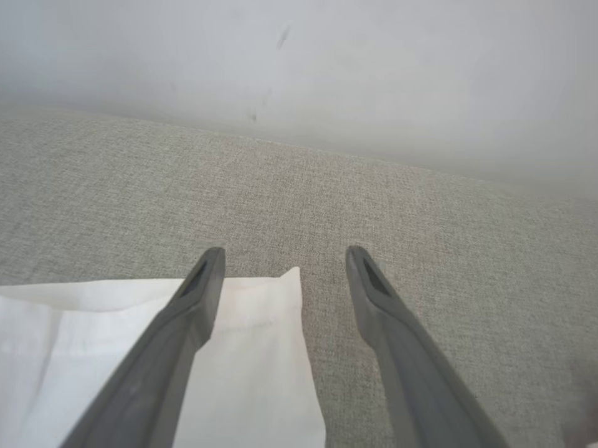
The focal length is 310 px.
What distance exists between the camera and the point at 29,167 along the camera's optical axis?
0.549 ft

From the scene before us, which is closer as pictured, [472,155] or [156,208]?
[156,208]

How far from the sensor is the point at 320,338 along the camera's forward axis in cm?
13.0

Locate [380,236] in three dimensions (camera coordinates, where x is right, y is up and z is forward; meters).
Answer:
(0.044, -0.007, 0.165)

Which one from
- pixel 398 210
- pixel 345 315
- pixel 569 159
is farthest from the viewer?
pixel 569 159

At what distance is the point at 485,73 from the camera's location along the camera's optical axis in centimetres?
23.6

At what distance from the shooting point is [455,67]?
237mm

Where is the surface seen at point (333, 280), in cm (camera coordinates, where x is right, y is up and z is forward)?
(1.6, -2.7, 14.6)

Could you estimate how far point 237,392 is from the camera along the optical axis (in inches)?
4.50

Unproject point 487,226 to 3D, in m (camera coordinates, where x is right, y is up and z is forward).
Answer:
(0.111, -0.001, 0.181)

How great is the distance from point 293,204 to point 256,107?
182 millimetres

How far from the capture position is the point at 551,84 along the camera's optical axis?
0.765 ft

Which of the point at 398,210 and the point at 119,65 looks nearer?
the point at 398,210

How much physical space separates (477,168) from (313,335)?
27.8 centimetres

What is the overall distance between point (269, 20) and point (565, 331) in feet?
0.906

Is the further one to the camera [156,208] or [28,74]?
[28,74]

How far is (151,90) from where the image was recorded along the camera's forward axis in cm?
31.4

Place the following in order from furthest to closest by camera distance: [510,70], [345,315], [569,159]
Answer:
1. [569,159]
2. [510,70]
3. [345,315]

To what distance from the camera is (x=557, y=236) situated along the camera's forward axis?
18.5 centimetres

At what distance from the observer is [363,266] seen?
0.319ft

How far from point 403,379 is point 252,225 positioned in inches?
4.30

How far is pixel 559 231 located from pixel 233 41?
0.907ft

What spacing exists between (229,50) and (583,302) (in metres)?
0.304
